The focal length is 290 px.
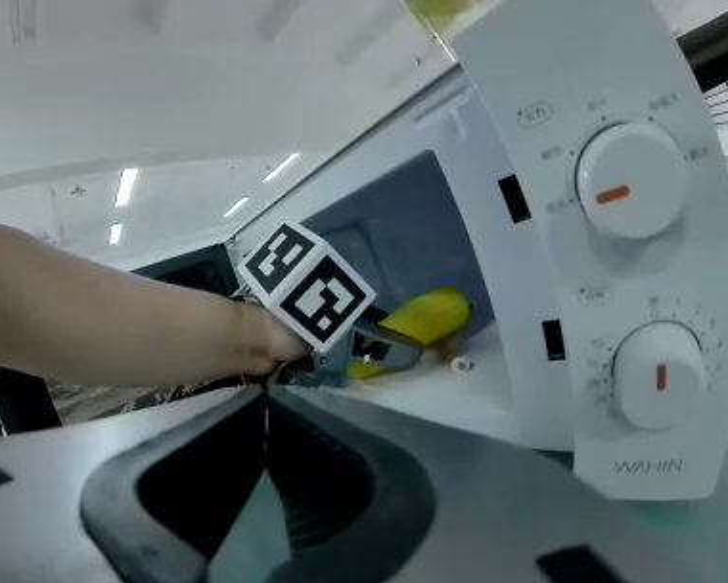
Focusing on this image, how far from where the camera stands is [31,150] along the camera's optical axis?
923mm

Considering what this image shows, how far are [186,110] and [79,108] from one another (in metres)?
0.909

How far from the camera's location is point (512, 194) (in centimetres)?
14.5

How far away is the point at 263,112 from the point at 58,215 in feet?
12.955

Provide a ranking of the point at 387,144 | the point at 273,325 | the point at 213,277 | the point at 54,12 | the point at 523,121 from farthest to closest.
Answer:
the point at 54,12 > the point at 213,277 > the point at 273,325 > the point at 387,144 > the point at 523,121

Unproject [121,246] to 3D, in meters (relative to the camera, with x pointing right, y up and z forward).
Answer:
(-4.874, 0.766, 4.497)

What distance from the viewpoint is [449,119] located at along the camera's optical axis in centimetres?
14.3

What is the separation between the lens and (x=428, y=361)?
337 mm

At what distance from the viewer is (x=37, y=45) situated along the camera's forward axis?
0.760 metres

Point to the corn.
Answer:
[426, 313]

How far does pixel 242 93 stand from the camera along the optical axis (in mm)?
2265

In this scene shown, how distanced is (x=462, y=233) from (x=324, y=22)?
380.6 cm

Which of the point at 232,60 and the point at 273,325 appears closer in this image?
the point at 273,325

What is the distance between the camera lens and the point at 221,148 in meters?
2.074

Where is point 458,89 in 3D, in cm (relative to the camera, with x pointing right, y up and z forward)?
(5.5, 10.0, 13.2)

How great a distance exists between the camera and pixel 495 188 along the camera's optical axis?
5.82 inches

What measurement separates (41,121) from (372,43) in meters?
4.165

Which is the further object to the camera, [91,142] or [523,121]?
[91,142]
